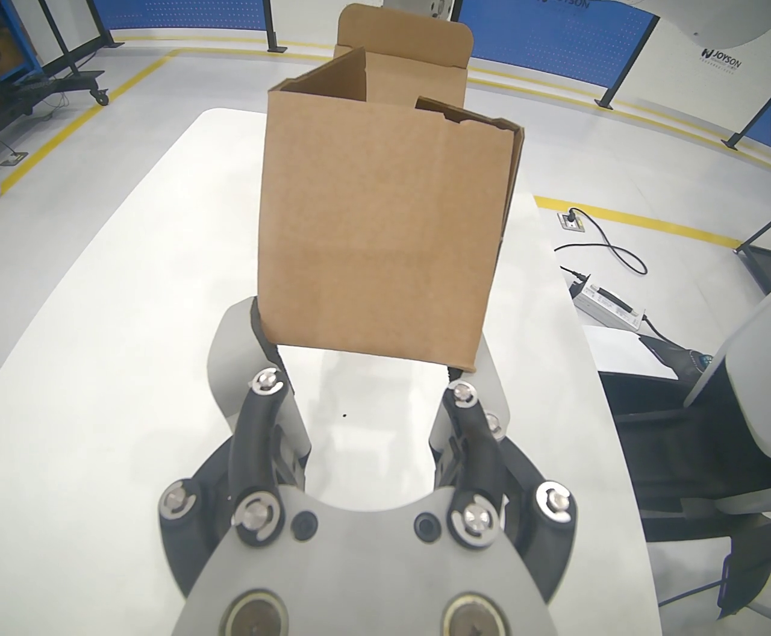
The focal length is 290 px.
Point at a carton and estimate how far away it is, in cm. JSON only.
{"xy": [379, 235], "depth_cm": 9.4}
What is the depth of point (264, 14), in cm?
206.1
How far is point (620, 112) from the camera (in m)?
2.308
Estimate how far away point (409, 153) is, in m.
0.088
